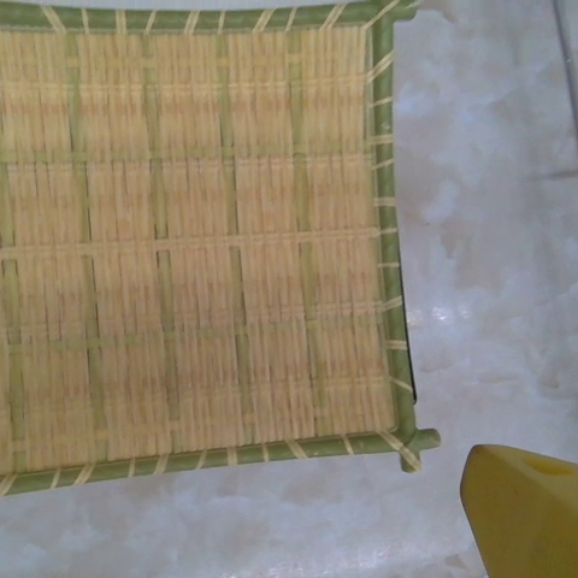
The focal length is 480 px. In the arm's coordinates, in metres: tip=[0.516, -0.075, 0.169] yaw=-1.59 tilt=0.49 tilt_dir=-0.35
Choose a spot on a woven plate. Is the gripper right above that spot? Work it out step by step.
Woven plate: pixel (163, 186)
Going straight down, the gripper lands at: (179, 368)
Offset right in the picture ≈ -0.009 m
Offset up in the picture ≈ 0.085 m
Picture right, in the arm's axes = (cos(yaw), sin(yaw)) = (cos(-1.59), sin(-1.59)) = (-0.019, -1.000)
Picture up, in the arm's axes = (-sin(yaw), cos(yaw)) = (1.000, -0.019)
Move = offset right × picture right + offset up × picture up = -0.009 × (-0.019, -1.000) + 0.085 × (1.000, -0.019) = (0.085, 0.007) m
Goal = tip + move = (0.516, -0.075) + (0.085, 0.007) = (0.601, -0.068) m
Length of the move = √(0.085² + 0.007²) = 0.085 m
Lined up (within 0.02 m)? 0.085 ≥ 0.02, so no
